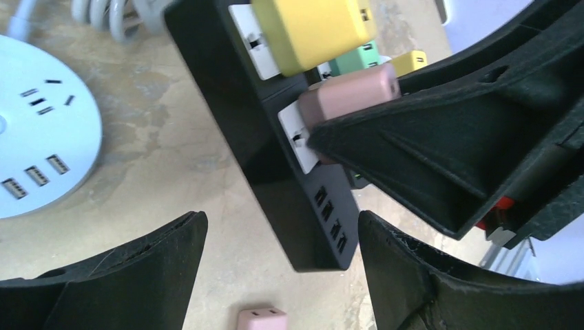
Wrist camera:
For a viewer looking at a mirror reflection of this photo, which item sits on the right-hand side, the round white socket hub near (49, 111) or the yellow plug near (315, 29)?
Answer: the round white socket hub
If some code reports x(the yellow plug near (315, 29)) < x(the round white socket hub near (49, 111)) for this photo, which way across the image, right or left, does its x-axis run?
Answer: left
